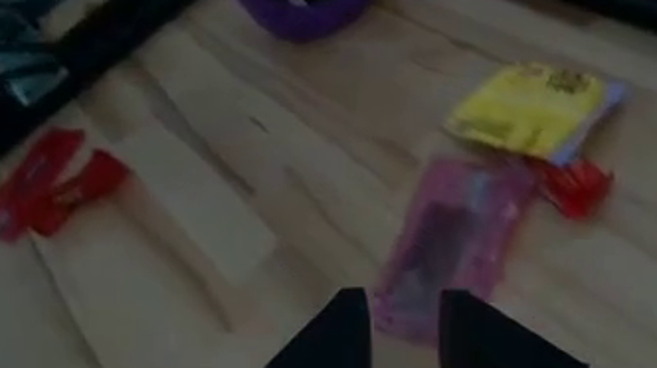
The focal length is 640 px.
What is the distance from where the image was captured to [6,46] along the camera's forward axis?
606mm

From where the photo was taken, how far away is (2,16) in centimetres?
66.4

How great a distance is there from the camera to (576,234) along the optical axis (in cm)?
33.3

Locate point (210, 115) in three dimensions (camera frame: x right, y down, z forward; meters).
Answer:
(-0.092, -0.053, 0.511)

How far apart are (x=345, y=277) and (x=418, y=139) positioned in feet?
0.346

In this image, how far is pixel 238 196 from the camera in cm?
44.6

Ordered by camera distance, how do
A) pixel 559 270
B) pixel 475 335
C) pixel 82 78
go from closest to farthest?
pixel 475 335 → pixel 559 270 → pixel 82 78

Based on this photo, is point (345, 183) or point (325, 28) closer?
point (345, 183)

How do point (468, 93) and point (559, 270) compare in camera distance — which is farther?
point (468, 93)

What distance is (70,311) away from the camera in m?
0.440

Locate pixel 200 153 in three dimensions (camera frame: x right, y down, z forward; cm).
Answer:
(-9.6, -2.3, 48.9)

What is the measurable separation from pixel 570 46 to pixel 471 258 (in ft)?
0.543

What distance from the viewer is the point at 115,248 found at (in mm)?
461

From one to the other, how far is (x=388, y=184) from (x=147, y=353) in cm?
18.1

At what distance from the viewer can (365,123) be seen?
44.2 cm

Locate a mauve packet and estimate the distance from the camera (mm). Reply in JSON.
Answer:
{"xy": [452, 240], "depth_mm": 358}

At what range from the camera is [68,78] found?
1.966 feet

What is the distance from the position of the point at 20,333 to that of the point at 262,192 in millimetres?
195
